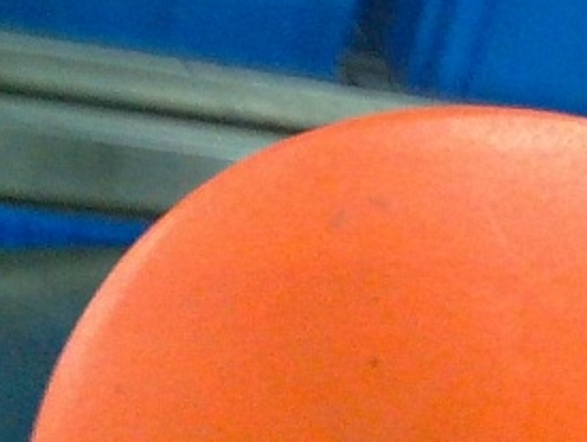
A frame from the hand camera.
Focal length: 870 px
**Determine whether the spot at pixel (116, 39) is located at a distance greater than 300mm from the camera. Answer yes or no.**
Yes.

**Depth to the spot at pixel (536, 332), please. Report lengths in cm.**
7.4

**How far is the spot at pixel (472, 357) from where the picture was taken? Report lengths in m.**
0.072

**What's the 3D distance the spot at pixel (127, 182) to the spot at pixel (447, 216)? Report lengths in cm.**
40.9

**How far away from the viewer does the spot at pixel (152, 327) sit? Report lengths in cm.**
7.7

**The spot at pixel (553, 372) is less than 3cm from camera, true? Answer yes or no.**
No.

